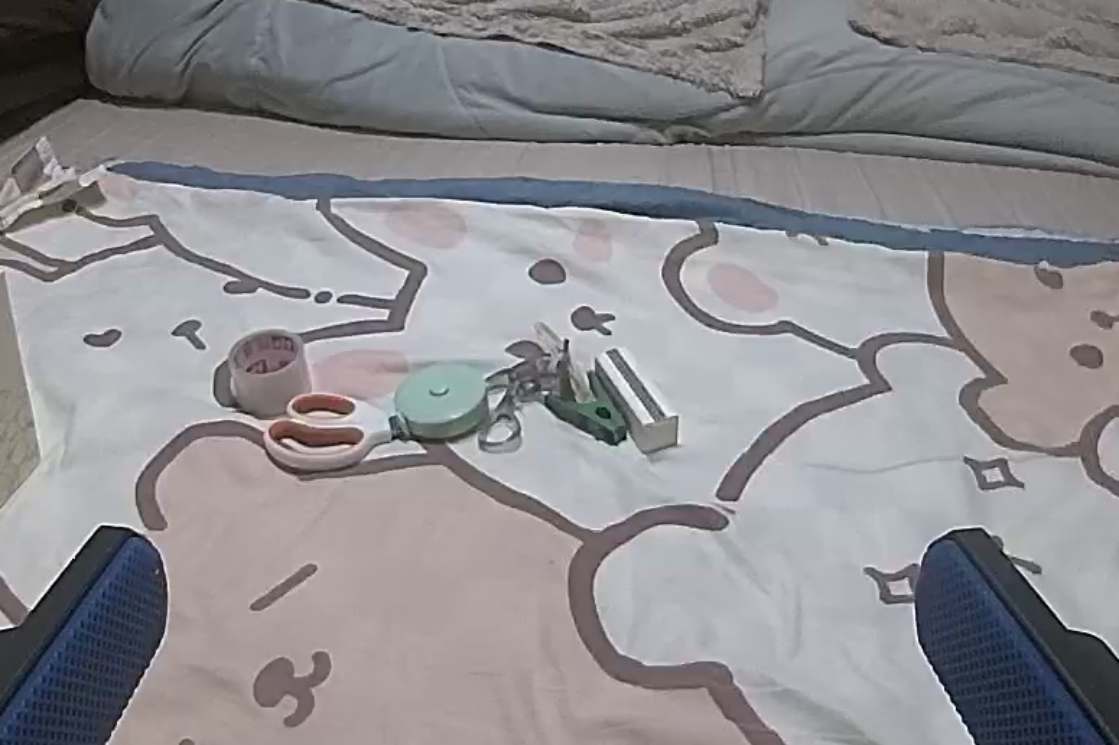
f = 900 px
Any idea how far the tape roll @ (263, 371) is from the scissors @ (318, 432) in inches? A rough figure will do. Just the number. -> 2
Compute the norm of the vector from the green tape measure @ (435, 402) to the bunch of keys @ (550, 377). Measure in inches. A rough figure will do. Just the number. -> 3
